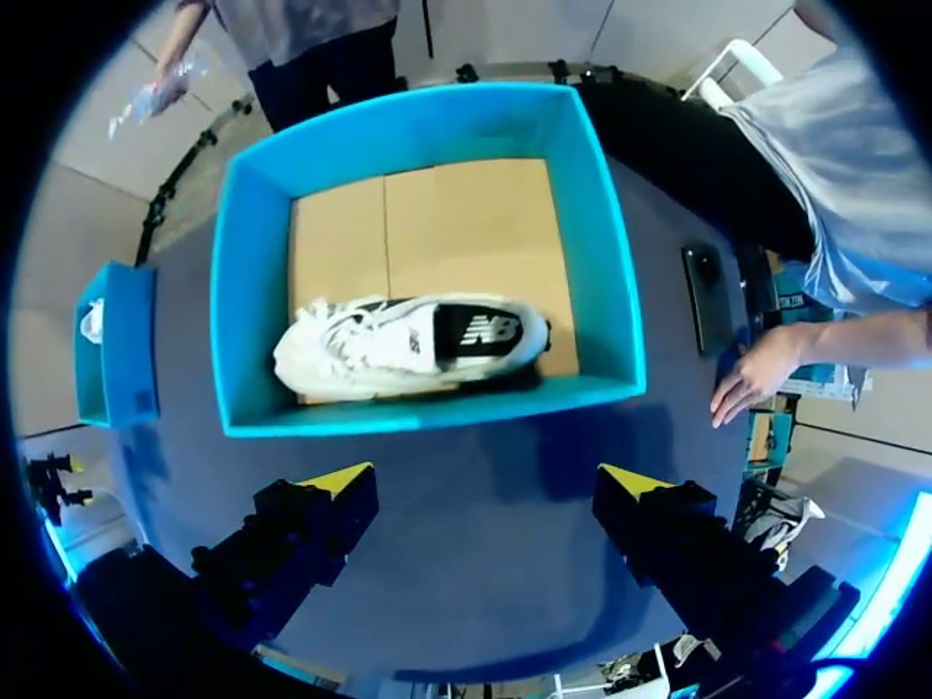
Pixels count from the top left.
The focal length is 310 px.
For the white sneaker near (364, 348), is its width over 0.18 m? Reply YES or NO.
NO
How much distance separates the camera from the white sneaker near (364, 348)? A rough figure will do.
0.25 m
